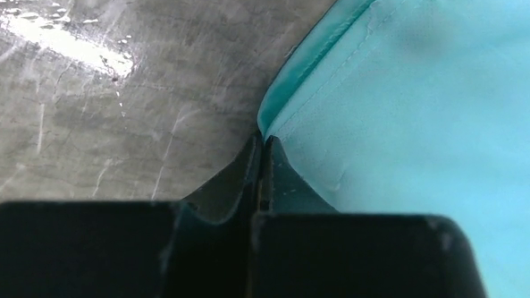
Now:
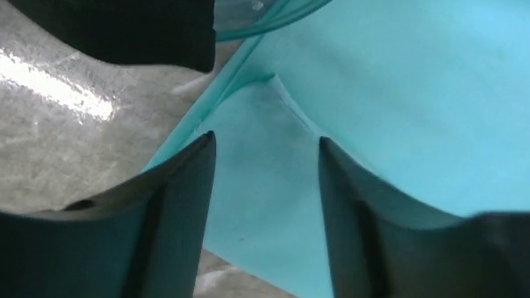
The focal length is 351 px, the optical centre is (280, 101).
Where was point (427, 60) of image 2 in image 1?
out of view
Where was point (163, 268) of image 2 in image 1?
on the gripper
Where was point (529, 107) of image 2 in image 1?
out of view
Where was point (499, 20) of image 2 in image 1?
out of view
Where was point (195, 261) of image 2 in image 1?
on the gripper
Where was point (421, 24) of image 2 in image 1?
out of view
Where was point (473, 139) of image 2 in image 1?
out of view
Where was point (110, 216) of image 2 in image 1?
on the gripper
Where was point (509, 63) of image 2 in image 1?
out of view
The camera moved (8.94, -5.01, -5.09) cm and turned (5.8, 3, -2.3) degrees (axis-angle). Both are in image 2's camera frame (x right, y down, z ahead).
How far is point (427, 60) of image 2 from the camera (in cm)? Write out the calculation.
Same point in image 1: out of view, so can't triangulate
Depth by eye: about 23.2 cm
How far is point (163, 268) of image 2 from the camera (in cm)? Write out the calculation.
Same point in image 1: it moves with the camera, so can't triangulate
Depth by eye: about 8.5 cm
